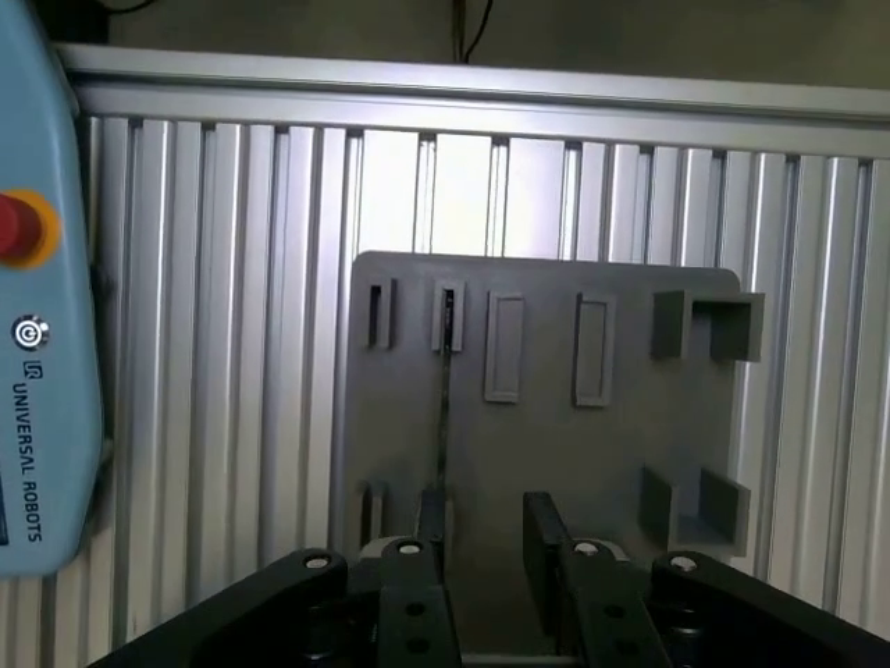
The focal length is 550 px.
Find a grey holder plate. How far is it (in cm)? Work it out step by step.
Pixel: (594, 369)
Edge pixels: (336, 446), (727, 467)
Apparent size = sqrt((727 - 336)^2 + (467 - 446)^2) = 392 px
Actual size ≈ 21.3 cm
Distance from the camera = focal length * actual size / apparent size = 550 * 21.3 / 392 = 29.9 cm
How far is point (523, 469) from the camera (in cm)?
29.4
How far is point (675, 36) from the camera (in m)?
1.106
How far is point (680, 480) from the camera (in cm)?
29.4
